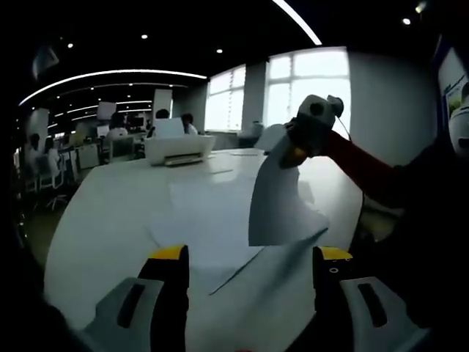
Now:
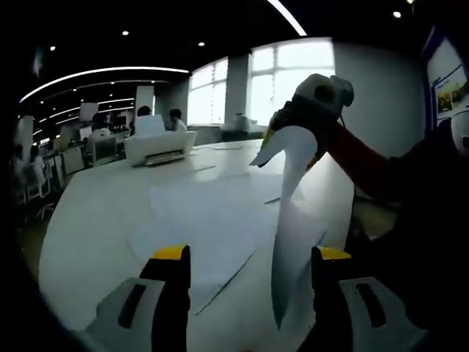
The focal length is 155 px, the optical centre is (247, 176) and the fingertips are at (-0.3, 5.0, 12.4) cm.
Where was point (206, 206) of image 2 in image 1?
[223, 204]
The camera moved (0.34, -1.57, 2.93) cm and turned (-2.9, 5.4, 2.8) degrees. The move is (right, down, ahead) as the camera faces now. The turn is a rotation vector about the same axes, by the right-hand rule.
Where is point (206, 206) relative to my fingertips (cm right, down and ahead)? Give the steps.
In image 1: (223, 204)
Lens distortion: small
With the camera's turn undone = (223, 204) rotated by (2.9, -5.4, -2.8) degrees = (209, 198)
Shift in y = 198 − 206 = -8 px, too small to triangulate
Depth by eye ≈ 35.8 cm
Right of the camera ≈ -9.8 cm
Down from the camera ≈ 7.2 cm
From the fingertips = (right, down, depth) − fingertips = (-9.8, 7.2, 35.8) − (-0.3, 5.0, 12.4) = (-9.5, 2.2, 23.4) cm
Between the fingers? no
